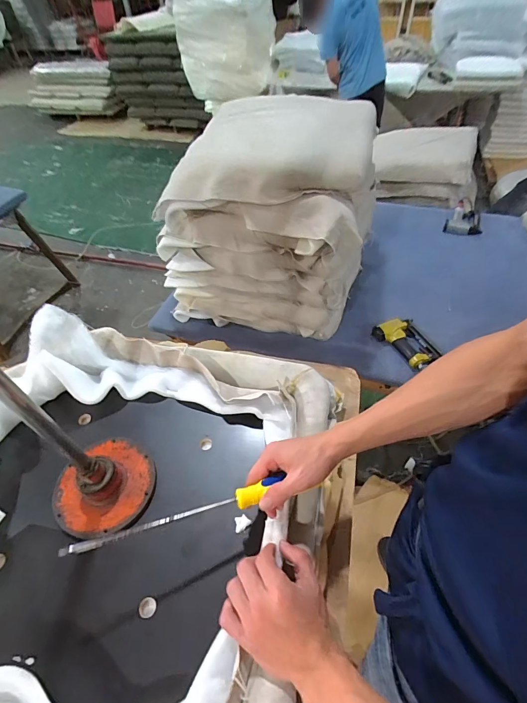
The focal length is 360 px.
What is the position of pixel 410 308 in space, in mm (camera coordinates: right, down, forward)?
(513, -149, 1260)

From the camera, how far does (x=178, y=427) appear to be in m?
0.60

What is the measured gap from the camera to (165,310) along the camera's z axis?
4.043 ft

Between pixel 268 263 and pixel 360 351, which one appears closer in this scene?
pixel 268 263

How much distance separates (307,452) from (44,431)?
30.2 cm

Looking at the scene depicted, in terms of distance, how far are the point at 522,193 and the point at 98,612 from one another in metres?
2.02

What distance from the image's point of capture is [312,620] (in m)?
0.36

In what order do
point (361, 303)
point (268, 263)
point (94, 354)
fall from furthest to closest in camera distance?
point (361, 303)
point (268, 263)
point (94, 354)

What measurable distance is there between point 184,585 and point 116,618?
0.08 m

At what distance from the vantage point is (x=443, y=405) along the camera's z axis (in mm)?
407

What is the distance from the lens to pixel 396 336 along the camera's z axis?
109.2cm

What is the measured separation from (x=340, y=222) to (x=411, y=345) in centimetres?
46.3

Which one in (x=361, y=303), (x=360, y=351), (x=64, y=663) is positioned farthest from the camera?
(x=361, y=303)

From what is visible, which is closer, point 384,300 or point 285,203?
point 285,203

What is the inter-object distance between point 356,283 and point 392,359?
0.34 meters

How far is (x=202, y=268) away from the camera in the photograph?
3.452ft

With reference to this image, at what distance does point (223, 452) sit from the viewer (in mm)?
577

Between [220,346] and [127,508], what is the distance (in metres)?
0.79

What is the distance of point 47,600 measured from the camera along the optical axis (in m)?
0.45

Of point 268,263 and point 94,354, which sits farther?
point 268,263

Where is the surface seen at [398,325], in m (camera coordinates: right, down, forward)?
(0.413, -0.078, 1.100)

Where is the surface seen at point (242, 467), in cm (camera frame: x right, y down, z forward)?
(-3.2, 18.2, 56.5)

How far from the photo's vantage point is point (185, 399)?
24.82 inches
